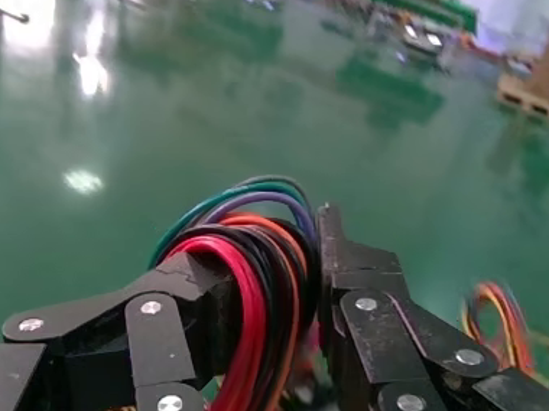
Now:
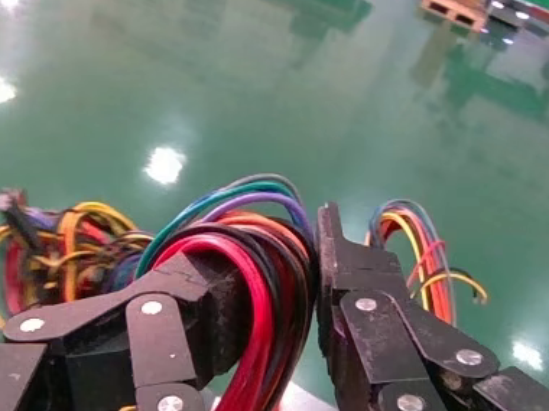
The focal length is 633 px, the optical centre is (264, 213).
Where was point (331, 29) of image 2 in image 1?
[405, 121]
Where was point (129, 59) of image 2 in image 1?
[217, 154]
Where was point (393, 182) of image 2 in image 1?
[473, 270]
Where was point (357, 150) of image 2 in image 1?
[435, 238]
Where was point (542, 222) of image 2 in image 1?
out of view
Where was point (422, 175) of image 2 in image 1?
[502, 263]
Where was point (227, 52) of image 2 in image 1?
[308, 146]
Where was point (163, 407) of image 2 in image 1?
on the gripper
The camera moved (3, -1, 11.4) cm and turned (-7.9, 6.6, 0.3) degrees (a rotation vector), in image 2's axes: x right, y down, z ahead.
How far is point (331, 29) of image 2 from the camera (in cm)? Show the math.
In image 1: (405, 121)
Lens distortion: small
Corrected for the turn = (405, 121) rotated by (7.9, -6.6, -0.3) degrees = (332, 31)
Shift in y = 31 - 29 = 2 px, too small to triangulate
Estimated depth ≈ 397.5 cm
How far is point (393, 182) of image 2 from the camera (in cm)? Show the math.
In image 1: (473, 270)
Lens distortion: small
Corrected for the turn = (473, 270) rotated by (7.9, -6.6, -0.3) degrees = (394, 181)
Shift in x = 394 - 393 = 1 px, too small to triangulate
Estimated depth ≈ 275.3 cm
